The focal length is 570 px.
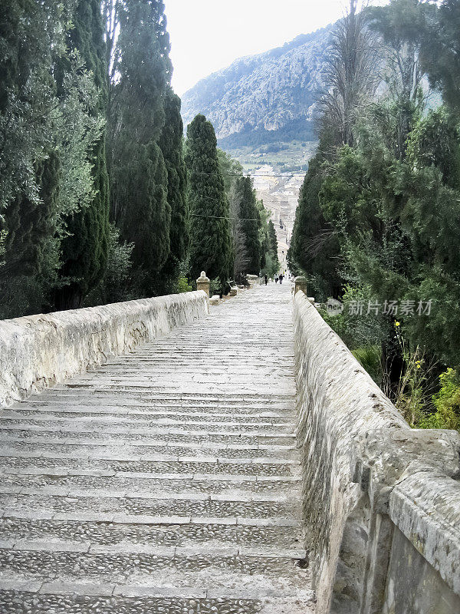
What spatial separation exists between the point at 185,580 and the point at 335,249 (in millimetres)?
18673

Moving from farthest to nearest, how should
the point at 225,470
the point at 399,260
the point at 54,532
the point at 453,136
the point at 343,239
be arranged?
1. the point at 343,239
2. the point at 399,260
3. the point at 453,136
4. the point at 225,470
5. the point at 54,532

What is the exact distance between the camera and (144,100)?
15.9 metres

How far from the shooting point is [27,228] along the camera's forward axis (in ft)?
26.6

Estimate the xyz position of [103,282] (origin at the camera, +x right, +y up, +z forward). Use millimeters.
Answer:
(-3232, 639, 14578)

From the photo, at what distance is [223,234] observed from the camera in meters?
28.0

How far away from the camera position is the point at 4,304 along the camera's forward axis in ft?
33.5

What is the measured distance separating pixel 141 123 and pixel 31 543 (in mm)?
14675

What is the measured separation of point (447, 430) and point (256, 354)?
6.38 meters

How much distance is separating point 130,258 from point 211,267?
11990mm

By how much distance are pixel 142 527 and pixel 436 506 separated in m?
1.87

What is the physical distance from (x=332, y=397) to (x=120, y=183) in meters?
13.6

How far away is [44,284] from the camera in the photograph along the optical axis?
11008 mm

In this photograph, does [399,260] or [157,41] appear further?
[157,41]

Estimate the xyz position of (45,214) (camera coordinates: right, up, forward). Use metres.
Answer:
(-2.67, 1.34, 8.23)

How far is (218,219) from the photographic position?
27469 mm

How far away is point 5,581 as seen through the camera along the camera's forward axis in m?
2.37

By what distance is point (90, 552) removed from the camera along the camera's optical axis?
2615 millimetres

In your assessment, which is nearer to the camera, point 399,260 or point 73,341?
point 73,341

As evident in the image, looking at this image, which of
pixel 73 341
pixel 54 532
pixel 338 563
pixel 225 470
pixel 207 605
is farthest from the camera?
pixel 73 341

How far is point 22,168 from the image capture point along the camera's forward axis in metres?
6.62

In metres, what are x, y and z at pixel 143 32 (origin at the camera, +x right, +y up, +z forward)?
(-2.39, 7.59, 15.76)

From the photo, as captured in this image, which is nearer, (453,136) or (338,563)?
(338,563)
